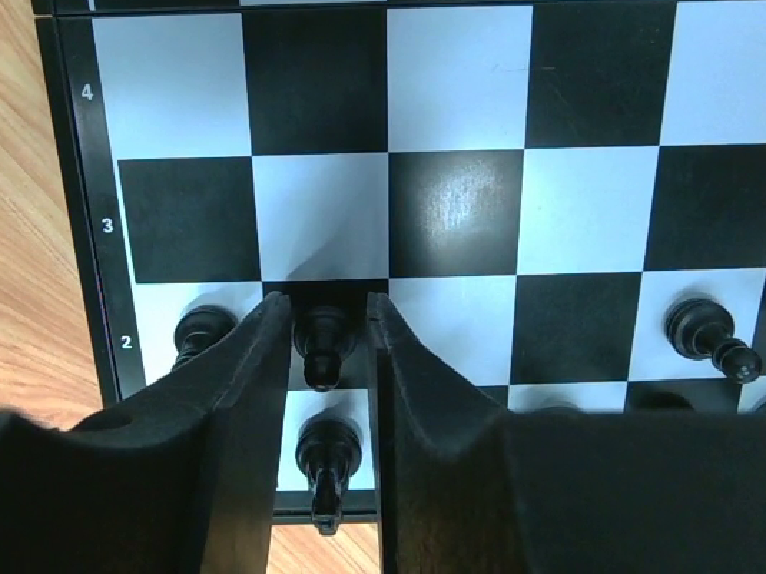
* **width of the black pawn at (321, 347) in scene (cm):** 1.4
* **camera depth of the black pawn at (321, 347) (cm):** 14.8
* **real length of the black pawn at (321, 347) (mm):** 19
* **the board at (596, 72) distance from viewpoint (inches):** 5.4
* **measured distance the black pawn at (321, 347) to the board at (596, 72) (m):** 0.089
